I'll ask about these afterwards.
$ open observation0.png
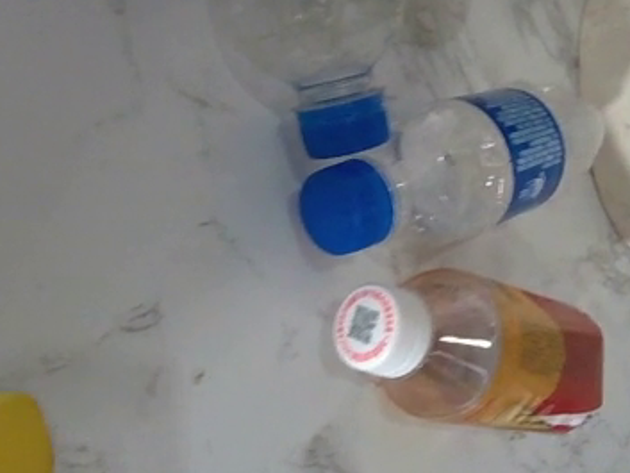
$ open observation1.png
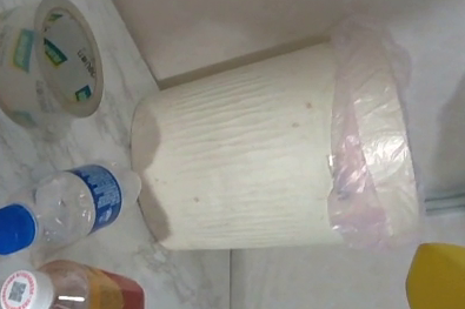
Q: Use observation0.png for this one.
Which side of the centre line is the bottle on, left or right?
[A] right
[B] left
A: A
